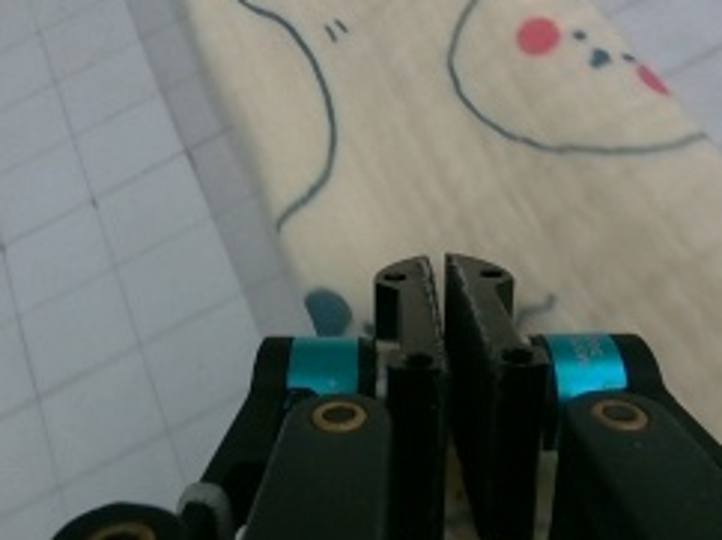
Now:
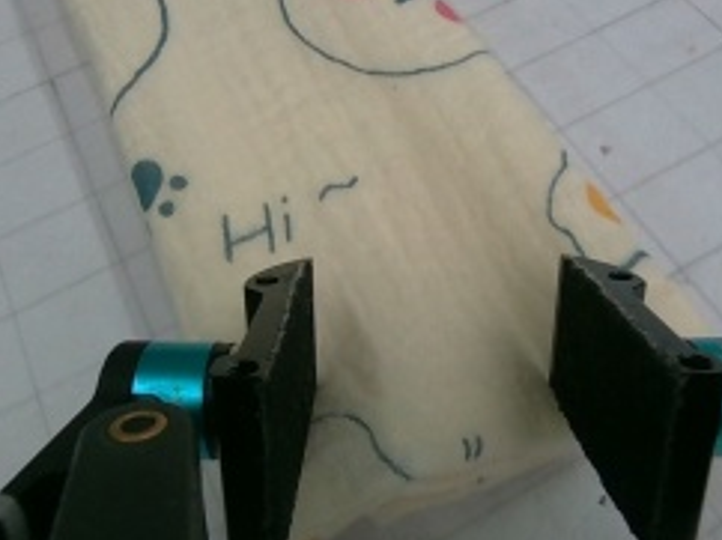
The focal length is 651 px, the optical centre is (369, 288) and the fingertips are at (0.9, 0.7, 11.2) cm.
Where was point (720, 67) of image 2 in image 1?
out of view
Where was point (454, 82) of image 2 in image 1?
[671, 168]
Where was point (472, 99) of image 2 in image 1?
[699, 192]
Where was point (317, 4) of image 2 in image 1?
[492, 65]
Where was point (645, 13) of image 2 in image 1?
out of view
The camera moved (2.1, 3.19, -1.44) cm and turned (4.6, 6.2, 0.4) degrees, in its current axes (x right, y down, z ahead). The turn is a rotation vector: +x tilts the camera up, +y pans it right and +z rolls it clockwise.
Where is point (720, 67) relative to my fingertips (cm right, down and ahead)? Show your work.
Match in image 1: out of view, so can't triangulate
Estimated depth ≈ 14.2 cm
Right of the camera = (x - centre x) × depth / focal length = (720 - 369) × 14.2 / 651 = 7.7 cm
Down from the camera = (y - centre y) × depth / focal length = (67 - 288) × 14.2 / 651 = -4.8 cm
Offset = (right, down, depth) - fingertips = (7.7, -4.8, 14.2) - (0.9, 0.7, 11.2) = (6.8, -5.5, 3.0) cm
If I closed now, would that point be between the fingertips? no
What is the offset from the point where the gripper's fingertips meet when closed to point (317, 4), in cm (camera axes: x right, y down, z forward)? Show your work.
Match in image 1: (492, 65)
Lens distortion: small
Corrected for the turn = (492, 65) rotated by (-4.6, -6.2, -0.4) degrees = (417, 124)
Shift in y = 124 - 4 = 120 px
Pixels from centre = 124 - 288 = -164 px
Depth = (focal length × move down - pixels from centre × move ahead) / shift = (651 × 3.19 - (-164) × (-1.44)) / 120 = (2076.69 - 236.16) / 120 = 1840.53 / 120 = 15.3 cm
Right of the camera = (x - centre x) × depth / focal length = (317 - 369) × 15.3 / 651 = -1.2 cm
Down from the camera = (y - centre y) × depth / focal length = (4 - 288) × 15.3 / 651 = -6.7 cm
Offset = (right, down, depth) - fingertips = (-1.2, -6.7, 15.3) - (0.9, 0.7, 11.2) = (-2.1, -7.4, 4.1) cm
If I closed now, would that point be between the fingertips? no
